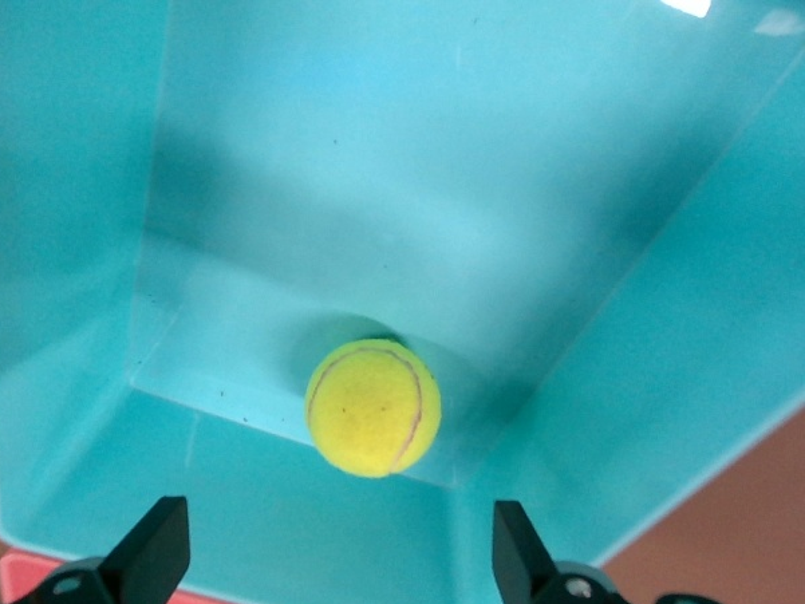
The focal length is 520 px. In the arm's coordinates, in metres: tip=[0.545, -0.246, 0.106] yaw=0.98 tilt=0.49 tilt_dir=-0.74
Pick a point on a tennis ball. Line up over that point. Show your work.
Tennis ball: at (371, 401)
Going straight down, the gripper lands at: (364, 368)
Gap right in the picture ≈ 0.004 m
Gap up in the picture ≈ -0.008 m
Picture right, in the arm's axes = (cos(yaw), sin(yaw)) = (cos(0.98), sin(0.98)) = (0.557, 0.830)
Picture up, in the arm's axes = (-sin(yaw), cos(yaw)) = (-0.830, 0.557)
Move = gap right × picture right + gap up × picture up = 0.004 × (0.557, 0.830) + (-0.008) × (-0.830, 0.557) = (0.009, -0.001) m
Goal = tip + move = (0.545, -0.246) + (0.009, -0.001) = (0.554, -0.247) m
Distance to move = √(0.009² + (-0.001)²) = 0.009 m
Lined up before the move (within 0.02 m)? 0.009 < 0.02, so yes
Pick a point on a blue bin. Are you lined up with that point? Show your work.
Blue bin: at (208, 193)
Going straight down, the gripper lands at: (364, 368)
Gap right in the picture ≈ -0.069 m
Gap up in the picture ≈ 0.063 m
Picture right, in the arm's axes = (cos(yaw), sin(yaw)) = (cos(0.98), sin(0.98)) = (0.557, 0.830)
Picture up, in the arm's axes = (-sin(yaw), cos(yaw)) = (-0.830, 0.557)
Move = gap right × picture right + gap up × picture up = -0.069 × (0.557, 0.830) + 0.063 × (-0.830, 0.557) = (-0.091, -0.022) m
Goal = tip + move = (0.545, -0.246) + (-0.091, -0.022) = (0.454, -0.268) m
Distance to move = √((-0.091)² + (-0.022)²) = 0.094 m
Lined up (within 0.02 m)? 0.094 ≥ 0.02, so no
